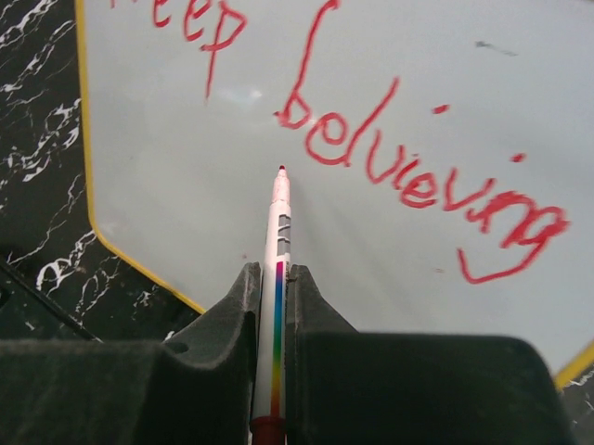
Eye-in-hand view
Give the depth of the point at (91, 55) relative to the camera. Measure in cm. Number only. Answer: 26.8
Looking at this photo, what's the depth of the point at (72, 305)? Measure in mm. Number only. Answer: 366
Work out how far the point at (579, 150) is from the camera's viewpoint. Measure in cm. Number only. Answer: 15.5
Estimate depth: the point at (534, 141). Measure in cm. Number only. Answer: 16.0
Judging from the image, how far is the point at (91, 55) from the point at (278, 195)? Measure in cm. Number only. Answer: 18.5
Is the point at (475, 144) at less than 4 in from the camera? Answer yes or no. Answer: No.
